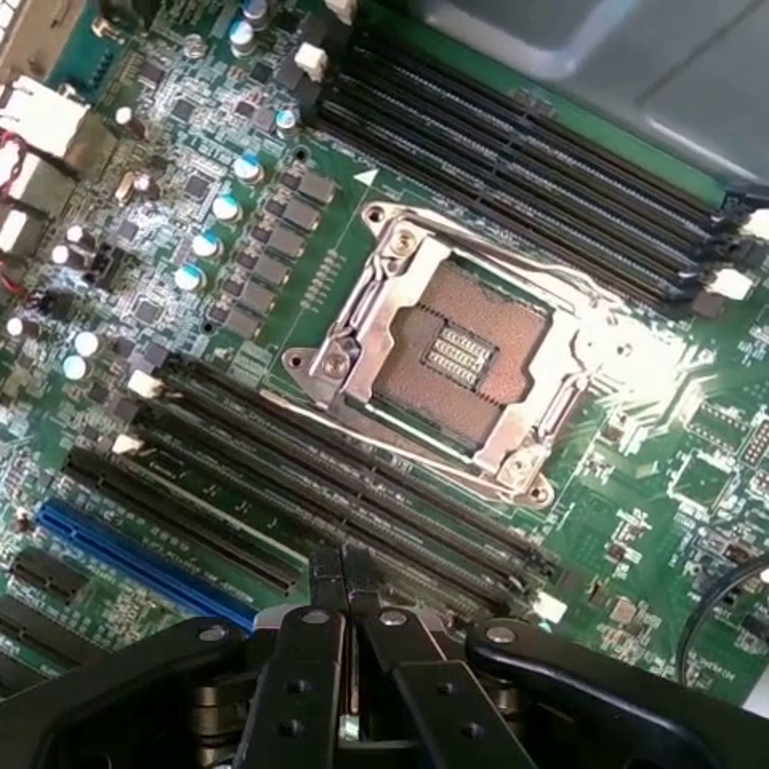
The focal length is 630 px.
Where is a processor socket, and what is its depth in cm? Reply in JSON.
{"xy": [457, 361], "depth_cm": 21.1}
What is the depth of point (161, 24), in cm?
21.4
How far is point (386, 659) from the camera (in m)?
0.10
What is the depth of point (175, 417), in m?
0.21
